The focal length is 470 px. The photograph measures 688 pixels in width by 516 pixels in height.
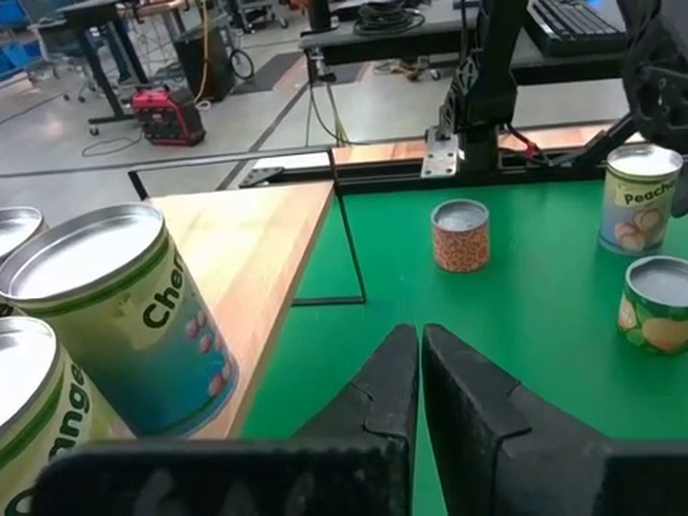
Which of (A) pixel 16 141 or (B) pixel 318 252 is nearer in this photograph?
(B) pixel 318 252

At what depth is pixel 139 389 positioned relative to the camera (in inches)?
8.17

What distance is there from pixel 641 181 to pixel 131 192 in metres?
3.116

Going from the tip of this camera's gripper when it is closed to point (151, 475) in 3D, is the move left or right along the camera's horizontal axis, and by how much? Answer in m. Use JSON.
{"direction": "left", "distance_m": 0.033}

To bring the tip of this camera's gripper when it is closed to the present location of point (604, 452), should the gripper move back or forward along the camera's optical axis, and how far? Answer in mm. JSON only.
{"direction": "back", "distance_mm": 74}

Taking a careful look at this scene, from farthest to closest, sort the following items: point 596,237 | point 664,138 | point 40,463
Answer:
point 596,237 > point 664,138 > point 40,463

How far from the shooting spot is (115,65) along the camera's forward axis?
177.36 inches

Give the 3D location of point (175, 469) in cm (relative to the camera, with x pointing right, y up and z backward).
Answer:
(-1.3, -1.6, -3.6)

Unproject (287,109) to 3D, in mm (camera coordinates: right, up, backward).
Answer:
(-448, 1190, -3775)

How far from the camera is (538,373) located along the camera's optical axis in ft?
1.276

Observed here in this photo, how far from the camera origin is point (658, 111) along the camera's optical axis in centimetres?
22.7

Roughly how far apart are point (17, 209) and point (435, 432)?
0.249 m

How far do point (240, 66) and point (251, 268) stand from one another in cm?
506.3

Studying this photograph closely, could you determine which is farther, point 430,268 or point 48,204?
point 48,204

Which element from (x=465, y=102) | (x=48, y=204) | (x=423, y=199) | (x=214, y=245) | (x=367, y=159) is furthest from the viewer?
(x=48, y=204)

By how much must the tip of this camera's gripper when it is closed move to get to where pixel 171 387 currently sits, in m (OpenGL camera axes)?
(-0.096, -0.039, -0.107)

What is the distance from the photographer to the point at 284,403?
1.391ft

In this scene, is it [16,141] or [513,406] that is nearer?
[513,406]

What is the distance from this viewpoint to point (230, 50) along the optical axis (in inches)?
183.96

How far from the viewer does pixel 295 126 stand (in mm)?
3466

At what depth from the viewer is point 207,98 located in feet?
13.978

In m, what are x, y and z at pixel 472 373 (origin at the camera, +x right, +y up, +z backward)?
(0.022, -0.019, -0.076)

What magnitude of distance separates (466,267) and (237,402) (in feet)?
1.095

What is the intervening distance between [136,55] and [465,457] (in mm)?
4853

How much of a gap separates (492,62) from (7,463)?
1.800 ft

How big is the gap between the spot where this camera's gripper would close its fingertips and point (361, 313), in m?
0.391

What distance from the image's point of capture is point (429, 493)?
32.5cm
